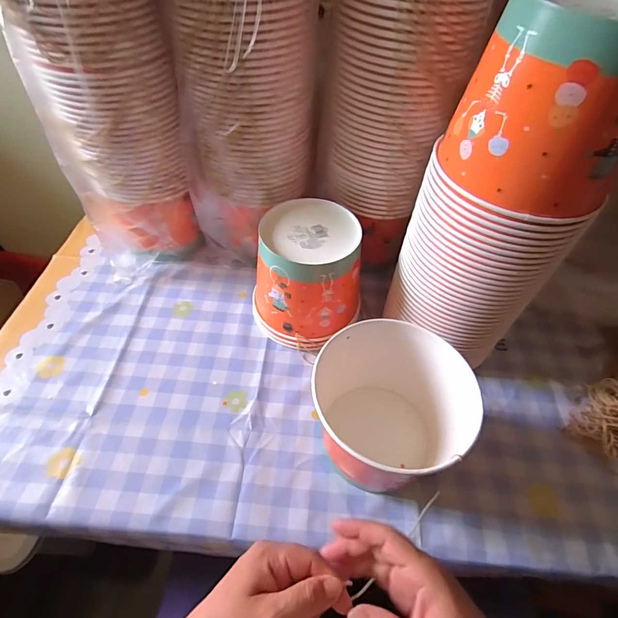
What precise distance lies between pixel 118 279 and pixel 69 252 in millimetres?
128

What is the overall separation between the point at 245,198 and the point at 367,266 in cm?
22.8

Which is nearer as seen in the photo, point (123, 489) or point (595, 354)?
point (123, 489)

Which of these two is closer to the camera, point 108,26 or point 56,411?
point 108,26

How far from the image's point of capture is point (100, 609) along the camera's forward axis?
3.519ft

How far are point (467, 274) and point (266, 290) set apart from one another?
255 mm

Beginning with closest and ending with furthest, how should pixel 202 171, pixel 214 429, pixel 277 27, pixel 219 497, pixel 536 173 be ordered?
pixel 536 173
pixel 277 27
pixel 219 497
pixel 214 429
pixel 202 171

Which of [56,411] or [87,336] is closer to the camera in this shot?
[56,411]

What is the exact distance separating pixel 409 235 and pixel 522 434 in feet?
0.979

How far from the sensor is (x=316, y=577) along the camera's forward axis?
27.7 cm

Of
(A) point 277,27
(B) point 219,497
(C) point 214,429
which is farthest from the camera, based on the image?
(C) point 214,429

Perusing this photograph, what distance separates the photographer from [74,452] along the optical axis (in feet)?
1.462

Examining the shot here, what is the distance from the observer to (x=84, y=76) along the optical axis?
40.8cm

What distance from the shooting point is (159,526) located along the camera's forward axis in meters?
0.401

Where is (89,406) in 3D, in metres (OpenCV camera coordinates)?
(-0.285, 0.127, 0.484)

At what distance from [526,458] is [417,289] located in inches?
9.84

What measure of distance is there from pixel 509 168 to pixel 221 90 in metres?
0.325

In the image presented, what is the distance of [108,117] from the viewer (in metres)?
0.450

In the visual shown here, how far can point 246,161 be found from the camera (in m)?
0.485

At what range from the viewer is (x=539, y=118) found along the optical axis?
0.904 ft

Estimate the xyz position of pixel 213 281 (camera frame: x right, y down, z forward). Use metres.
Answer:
(-0.164, -0.047, 0.638)

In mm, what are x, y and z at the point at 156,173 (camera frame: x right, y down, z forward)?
(-215, -190, 523)

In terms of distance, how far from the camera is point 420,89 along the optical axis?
1.310ft
